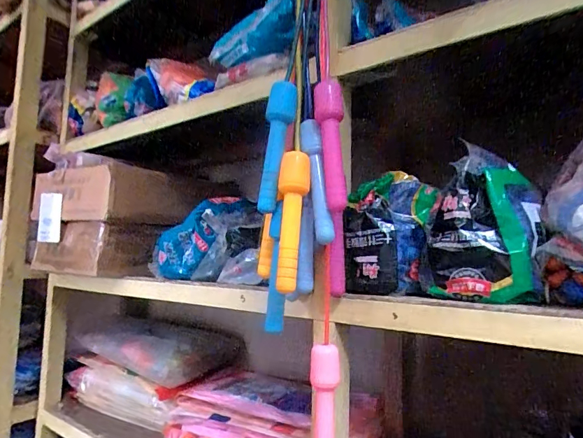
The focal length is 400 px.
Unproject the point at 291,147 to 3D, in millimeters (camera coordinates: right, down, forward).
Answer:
(0, -78, 435)

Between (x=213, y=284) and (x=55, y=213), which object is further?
(x=55, y=213)

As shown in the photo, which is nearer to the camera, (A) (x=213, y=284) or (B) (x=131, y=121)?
(A) (x=213, y=284)

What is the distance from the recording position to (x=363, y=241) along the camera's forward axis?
452 mm

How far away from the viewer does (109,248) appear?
71.3 centimetres

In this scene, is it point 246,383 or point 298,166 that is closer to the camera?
point 298,166

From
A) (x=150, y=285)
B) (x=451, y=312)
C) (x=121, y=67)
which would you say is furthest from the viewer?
(x=121, y=67)

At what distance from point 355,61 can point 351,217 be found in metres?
0.229

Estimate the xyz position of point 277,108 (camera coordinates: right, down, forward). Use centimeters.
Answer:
(-1.6, -12.1, 43.3)

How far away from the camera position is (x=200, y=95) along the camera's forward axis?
70.8cm

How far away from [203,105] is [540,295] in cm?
56.2

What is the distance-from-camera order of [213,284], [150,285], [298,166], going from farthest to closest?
[150,285], [213,284], [298,166]

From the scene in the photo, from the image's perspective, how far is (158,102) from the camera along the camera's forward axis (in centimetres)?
78.0

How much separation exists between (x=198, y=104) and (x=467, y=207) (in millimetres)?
493

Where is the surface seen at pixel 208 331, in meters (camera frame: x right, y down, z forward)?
(-0.184, 0.250, 0.882)

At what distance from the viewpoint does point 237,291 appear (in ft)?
1.828

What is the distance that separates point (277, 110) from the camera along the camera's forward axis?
1.425 feet

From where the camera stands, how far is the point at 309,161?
0.428m

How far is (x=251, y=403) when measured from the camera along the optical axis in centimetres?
65.3

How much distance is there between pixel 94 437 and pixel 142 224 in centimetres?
40.7

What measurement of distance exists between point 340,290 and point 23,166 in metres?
0.857

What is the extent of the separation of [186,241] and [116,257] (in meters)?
0.194

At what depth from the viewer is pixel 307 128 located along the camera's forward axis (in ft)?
1.449
